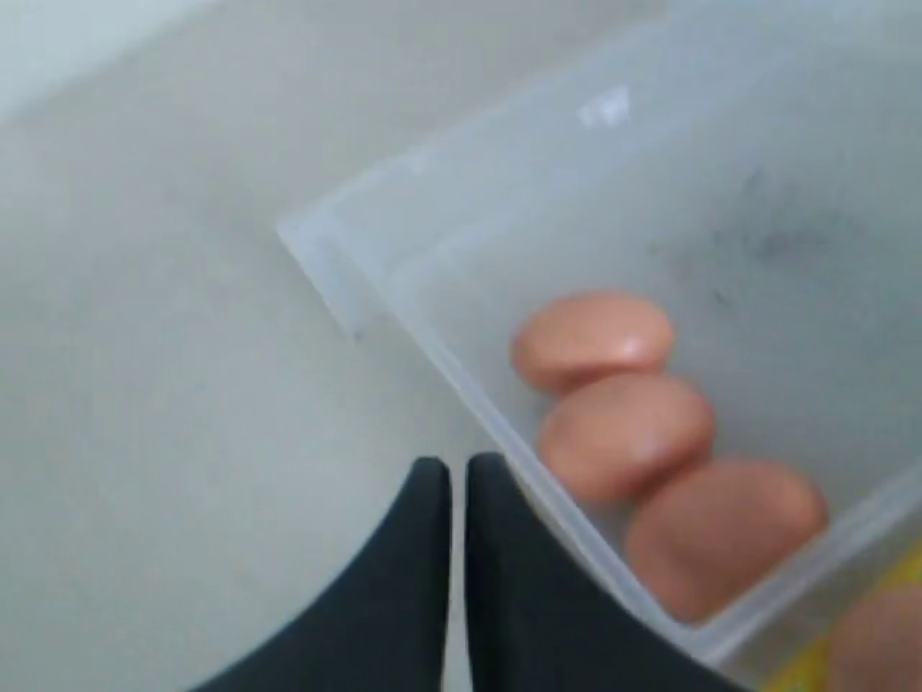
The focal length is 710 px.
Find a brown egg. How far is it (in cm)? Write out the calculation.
Position in the image: (587, 338)
Opposite edges: (512, 357), (669, 320)
Apparent size = sqrt((669 - 512)**2 + (357 - 320)**2) = 161 px
True size ~ 5.8 cm
Depth = focal length * true size / apparent size = 710 * 5.8 / 161 = 25.6 cm
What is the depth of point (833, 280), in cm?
28.0
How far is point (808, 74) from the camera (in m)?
0.39
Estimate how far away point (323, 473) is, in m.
0.29
